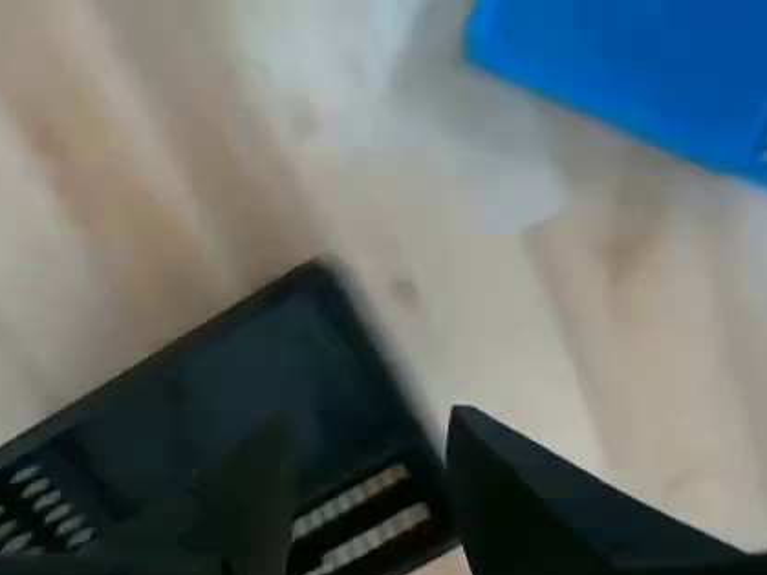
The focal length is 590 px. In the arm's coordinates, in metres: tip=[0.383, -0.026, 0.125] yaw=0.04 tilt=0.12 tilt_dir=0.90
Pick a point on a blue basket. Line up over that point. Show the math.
Blue basket: at (751, 81)
Going straight down, the gripper lands at: (312, 292)
Gap right in the picture ~ 0.170 m
Gap up in the picture ~ 0.081 m
Picture right, in the arm's axes = (cos(yaw), sin(yaw)) = (cos(0.04), sin(0.04)) = (0.999, 0.040)
Picture up, in the arm's axes = (-sin(yaw), cos(yaw)) = (-0.040, 0.999)
Move = gap right * picture right + gap up * picture up = 0.170 * (0.999, 0.040) + 0.081 * (-0.040, 0.999) = (0.167, 0.088) m
Goal = tip + move = (0.383, -0.026) + (0.167, 0.088) = (0.550, 0.062) m
Distance to move = sqrt(0.167**2 + 0.088**2) = 0.189 m
Lined up before moving (within 0.02 m)? 0.189 >= 0.02, so no
